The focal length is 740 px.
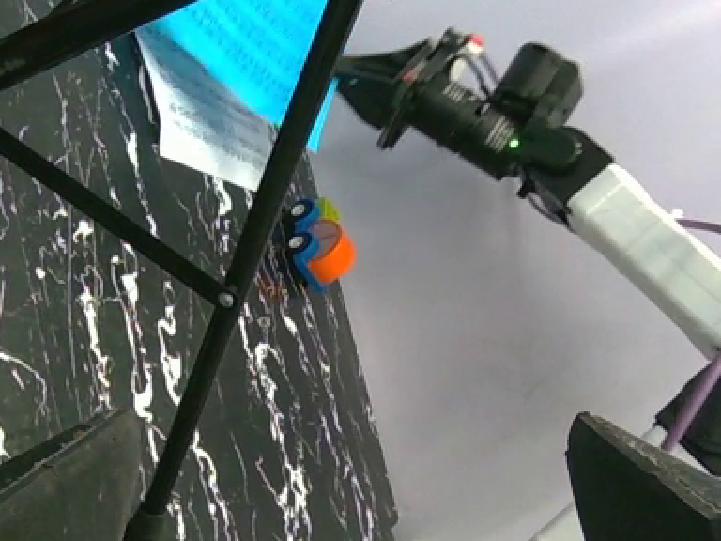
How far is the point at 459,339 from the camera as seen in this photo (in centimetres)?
85.3

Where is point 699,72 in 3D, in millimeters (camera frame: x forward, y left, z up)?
(788, -356, 206)

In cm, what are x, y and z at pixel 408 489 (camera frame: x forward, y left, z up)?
(85.4, -5.7, -26.0)

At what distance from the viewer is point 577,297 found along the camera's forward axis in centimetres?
81.8

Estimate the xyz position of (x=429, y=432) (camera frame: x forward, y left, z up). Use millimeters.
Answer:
(852, -81, -191)

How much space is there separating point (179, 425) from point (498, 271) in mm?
548

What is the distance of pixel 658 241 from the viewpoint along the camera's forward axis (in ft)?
1.942

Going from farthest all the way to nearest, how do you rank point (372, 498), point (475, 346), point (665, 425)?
point (475, 346)
point (372, 498)
point (665, 425)

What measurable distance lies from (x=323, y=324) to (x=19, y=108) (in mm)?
425

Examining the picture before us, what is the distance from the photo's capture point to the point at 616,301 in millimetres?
805

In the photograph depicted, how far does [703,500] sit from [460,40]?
698mm

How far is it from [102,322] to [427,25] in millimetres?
622

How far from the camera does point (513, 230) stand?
0.849 meters

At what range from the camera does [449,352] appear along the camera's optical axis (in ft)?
2.804

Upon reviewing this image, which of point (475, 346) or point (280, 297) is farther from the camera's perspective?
point (475, 346)

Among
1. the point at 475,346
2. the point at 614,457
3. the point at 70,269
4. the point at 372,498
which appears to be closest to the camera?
the point at 614,457

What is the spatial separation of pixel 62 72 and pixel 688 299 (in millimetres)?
474

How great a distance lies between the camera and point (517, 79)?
27.03 inches

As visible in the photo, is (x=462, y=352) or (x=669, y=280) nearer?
(x=669, y=280)

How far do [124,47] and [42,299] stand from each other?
244mm

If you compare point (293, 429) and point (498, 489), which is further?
point (498, 489)

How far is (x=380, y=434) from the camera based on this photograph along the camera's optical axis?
2.839ft

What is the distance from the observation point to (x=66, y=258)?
42.2cm
